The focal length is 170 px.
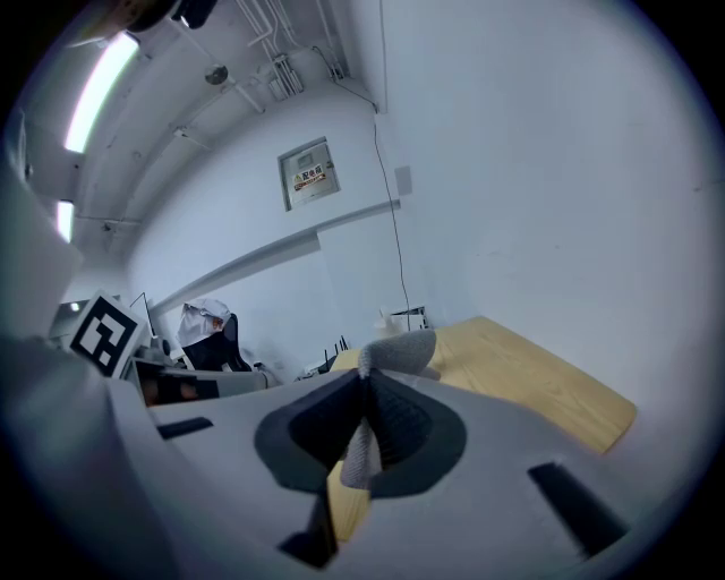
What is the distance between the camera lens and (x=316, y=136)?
115.5 centimetres

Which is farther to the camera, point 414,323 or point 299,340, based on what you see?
point 299,340

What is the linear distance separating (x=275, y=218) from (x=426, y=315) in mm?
1421

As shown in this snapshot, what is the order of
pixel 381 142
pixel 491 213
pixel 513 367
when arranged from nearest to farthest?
1. pixel 513 367
2. pixel 491 213
3. pixel 381 142

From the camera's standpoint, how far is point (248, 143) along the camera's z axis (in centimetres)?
124.6

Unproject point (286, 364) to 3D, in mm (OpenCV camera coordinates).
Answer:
(-771, 791, 1535)

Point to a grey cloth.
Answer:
[400,354]

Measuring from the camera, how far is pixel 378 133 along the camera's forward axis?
1.033 m

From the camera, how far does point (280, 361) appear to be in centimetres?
154.2

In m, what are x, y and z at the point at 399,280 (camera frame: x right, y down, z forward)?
(0.264, -0.036, 1.229)

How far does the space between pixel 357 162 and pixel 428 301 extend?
3.859ft

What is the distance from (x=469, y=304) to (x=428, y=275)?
1.696ft

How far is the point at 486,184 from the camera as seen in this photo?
369mm

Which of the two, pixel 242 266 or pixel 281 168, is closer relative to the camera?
pixel 281 168

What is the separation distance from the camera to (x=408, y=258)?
1205 mm

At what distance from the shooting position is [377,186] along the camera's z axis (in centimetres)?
113.2

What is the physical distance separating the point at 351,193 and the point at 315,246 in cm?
52.4

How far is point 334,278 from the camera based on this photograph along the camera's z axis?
1.291 m
